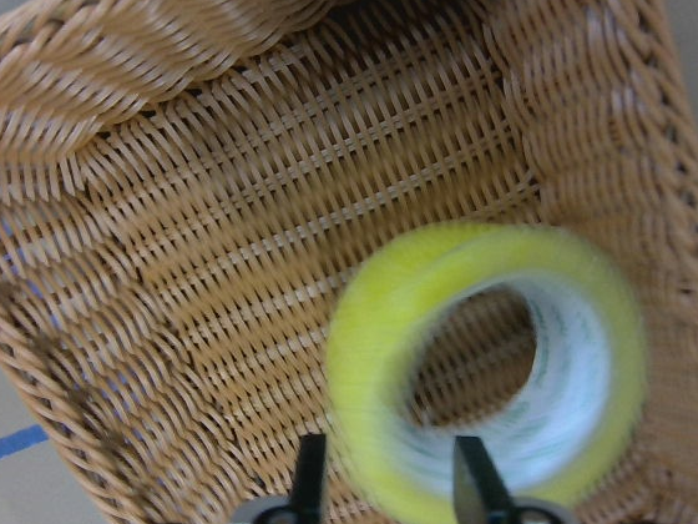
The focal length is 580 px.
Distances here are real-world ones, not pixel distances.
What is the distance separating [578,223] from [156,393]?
0.19 metres

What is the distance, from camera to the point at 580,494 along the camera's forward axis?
0.457ft

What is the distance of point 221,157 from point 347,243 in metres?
0.06

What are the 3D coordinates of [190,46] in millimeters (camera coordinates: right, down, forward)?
(-55, -75, 201)

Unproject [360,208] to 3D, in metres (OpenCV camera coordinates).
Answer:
(0.005, -0.023, 0.246)

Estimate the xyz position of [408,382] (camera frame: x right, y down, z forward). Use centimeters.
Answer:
(2.7, 5.6, 26.8)

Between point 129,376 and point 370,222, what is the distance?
0.389 feet

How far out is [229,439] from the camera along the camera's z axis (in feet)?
0.89

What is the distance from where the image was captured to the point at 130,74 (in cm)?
20.1

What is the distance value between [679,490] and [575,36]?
20.5 centimetres

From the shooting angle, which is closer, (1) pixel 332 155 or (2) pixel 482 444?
(2) pixel 482 444

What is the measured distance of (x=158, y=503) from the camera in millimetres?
224

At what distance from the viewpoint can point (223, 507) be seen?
26.8 centimetres

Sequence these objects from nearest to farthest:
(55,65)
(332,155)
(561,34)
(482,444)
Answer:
(482,444) → (55,65) → (561,34) → (332,155)

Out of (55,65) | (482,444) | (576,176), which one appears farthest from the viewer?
(576,176)

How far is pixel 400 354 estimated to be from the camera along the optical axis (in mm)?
224

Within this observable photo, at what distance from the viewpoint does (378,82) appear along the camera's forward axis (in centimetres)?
23.2

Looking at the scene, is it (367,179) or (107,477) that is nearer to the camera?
(107,477)

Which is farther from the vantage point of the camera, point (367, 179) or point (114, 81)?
point (367, 179)

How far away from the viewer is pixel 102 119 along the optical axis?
22.1 centimetres

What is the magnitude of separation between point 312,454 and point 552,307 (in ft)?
0.47

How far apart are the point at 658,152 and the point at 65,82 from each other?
0.19m

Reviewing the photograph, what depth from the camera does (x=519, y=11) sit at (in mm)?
209
